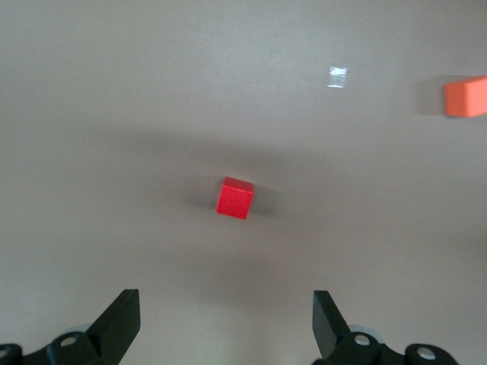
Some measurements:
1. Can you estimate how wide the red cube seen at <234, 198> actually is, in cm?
5.2 cm
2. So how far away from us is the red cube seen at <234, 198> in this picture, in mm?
456 mm
